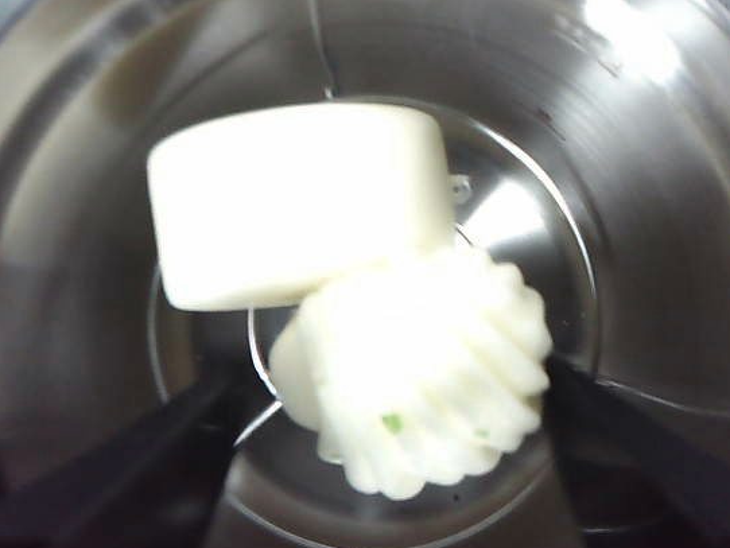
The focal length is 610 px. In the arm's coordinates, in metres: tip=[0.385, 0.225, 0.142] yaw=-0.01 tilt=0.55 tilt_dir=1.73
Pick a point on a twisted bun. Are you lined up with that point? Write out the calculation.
Twisted bun: pixel (415, 369)
Going straight down, the gripper lands at: (398, 378)
Offset right in the picture ≈ 0.005 m
Offset up in the picture ≈ 0.003 m
Picture right, in the arm's axes = (cos(yaw), sin(yaw)) = (cos(-0.01), sin(-0.01)) = (1.000, -0.010)
Picture up, in the arm's axes = (-sin(yaw), cos(yaw)) = (0.010, 1.000)
Move = offset right · picture right + offset up · picture up = 0.005 · (1.000, -0.010) + 0.003 · (0.010, 1.000) = (0.005, 0.003) m
Target = tip + move = (0.385, 0.225) + (0.005, 0.003) = (0.390, 0.228) m
Length of the move = √(0.005² + 0.003²) = 0.006 m
Lined up (within 0.02 m)? 0.006 < 0.02, so yes
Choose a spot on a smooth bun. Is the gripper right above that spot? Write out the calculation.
Smooth bun: pixel (294, 201)
Going straight down, the gripper lands at: (398, 378)
Offset right in the picture ≈ -0.016 m
Offset up in the picture ≈ 0.031 m
Picture right, in the arm's axes = (cos(yaw), sin(yaw)) = (cos(-0.01), sin(-0.01)) = (1.000, -0.010)
Picture up, in the arm's axes = (-sin(yaw), cos(yaw)) = (0.010, 1.000)
Move = offset right · picture right + offset up · picture up = -0.016 · (1.000, -0.010) + 0.031 · (0.010, 1.000) = (-0.016, 0.031) m
Target = tip + move = (0.385, 0.225) + (-0.016, 0.031) = (0.369, 0.256) m
Length of the move = √((-0.016)² + 0.031²) = 0.035 m
Lined up (within 0.02 m)? 0.035 ≥ 0.02, so no
